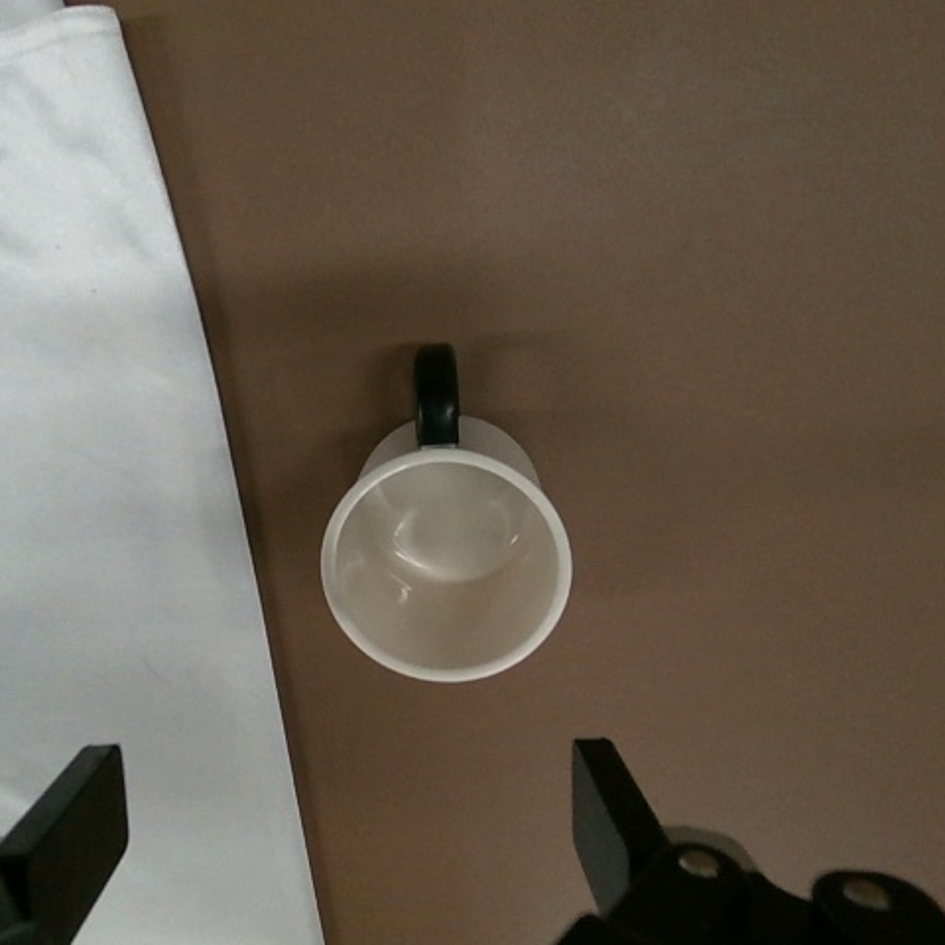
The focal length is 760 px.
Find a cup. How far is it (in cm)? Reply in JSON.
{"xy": [445, 550], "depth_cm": 37.7}
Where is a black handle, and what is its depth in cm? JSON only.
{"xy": [438, 359], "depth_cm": 30.0}
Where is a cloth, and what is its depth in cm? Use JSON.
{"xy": [8, 562], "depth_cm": 39.9}
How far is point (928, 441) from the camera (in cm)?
34.3
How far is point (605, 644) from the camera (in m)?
0.388
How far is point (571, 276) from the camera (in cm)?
33.4
